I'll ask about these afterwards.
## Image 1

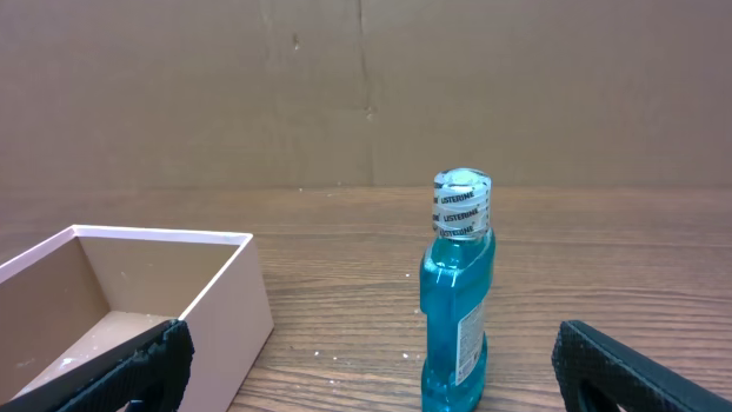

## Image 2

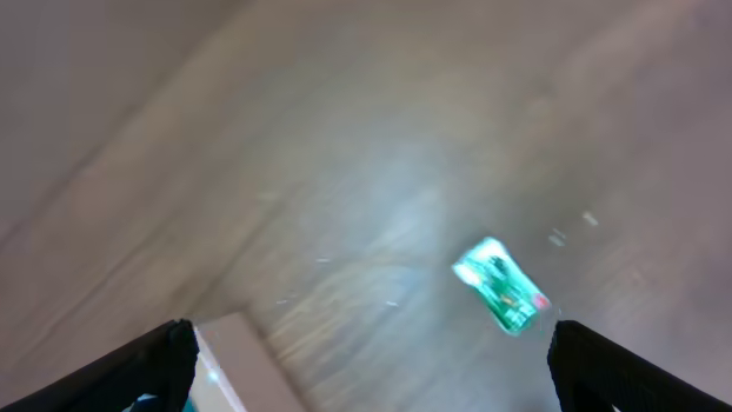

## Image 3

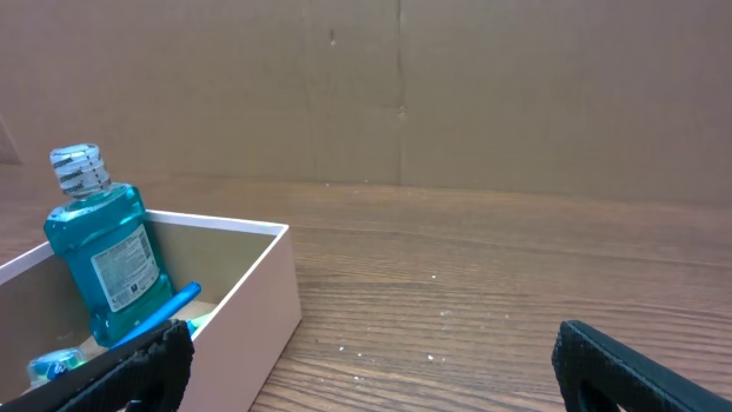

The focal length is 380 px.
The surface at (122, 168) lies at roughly 75 cm from the camera.
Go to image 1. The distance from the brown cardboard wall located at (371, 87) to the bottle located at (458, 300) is 42 cm.
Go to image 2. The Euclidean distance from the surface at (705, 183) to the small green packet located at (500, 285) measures 24 cm.
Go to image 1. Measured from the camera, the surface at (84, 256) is 36 cm away.
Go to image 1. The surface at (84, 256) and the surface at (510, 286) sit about 42 cm from each other.
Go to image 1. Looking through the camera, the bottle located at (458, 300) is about 21 cm away.
